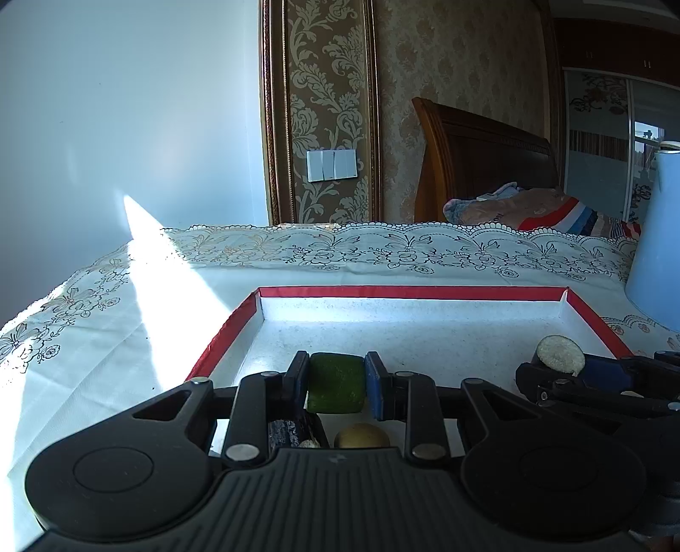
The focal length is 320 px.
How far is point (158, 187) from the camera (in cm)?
68.7
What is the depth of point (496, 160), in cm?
134.3
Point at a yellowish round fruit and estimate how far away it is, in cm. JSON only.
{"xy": [361, 436], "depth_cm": 14.7}
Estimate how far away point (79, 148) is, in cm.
52.6
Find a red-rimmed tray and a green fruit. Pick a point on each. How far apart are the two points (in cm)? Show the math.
Red-rimmed tray: at (407, 292), depth ≈ 28.0 cm
Green fruit: at (336, 383), depth ≈ 13.8 cm
Difference across the image ≈ 7.3 cm
Depth difference = 28.0 − 13.8 = 14.2 cm
Total distance = √(difference across the image² + depth difference²) = √(7.3² + 14.2²) = 16.0 cm
